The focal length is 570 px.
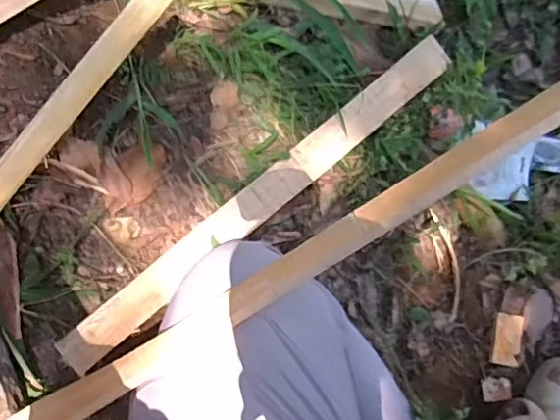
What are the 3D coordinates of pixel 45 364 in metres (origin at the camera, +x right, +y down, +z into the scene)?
(-0.271, 0.178, 0.646)

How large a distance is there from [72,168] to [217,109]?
0.193 m

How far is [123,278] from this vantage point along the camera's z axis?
682mm

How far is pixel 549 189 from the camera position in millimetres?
1092

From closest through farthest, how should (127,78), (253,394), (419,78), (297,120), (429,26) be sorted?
(253,394)
(127,78)
(297,120)
(419,78)
(429,26)

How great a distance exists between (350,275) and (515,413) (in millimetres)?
350

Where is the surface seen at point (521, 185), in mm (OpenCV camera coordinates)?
(435, -43, 1059)

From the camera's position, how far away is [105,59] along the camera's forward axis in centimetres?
61.2

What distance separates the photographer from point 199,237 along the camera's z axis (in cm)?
68.9

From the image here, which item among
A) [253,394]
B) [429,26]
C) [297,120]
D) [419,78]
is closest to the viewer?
[253,394]

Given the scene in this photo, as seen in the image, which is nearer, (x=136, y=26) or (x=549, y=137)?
(x=136, y=26)

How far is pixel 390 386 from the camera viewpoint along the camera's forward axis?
65.4 centimetres

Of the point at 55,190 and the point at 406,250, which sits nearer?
the point at 55,190

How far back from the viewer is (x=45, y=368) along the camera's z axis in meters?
0.646

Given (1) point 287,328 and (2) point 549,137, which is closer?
(1) point 287,328

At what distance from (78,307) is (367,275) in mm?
391

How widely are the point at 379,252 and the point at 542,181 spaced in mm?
448

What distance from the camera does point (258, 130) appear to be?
0.764 m

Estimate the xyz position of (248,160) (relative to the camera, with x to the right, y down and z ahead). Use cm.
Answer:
(-4.2, -6.5, 75.2)

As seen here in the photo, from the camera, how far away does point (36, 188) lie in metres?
0.657

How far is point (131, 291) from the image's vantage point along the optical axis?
643mm

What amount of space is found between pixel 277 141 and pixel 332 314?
268 millimetres

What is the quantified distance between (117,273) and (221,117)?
0.772 feet
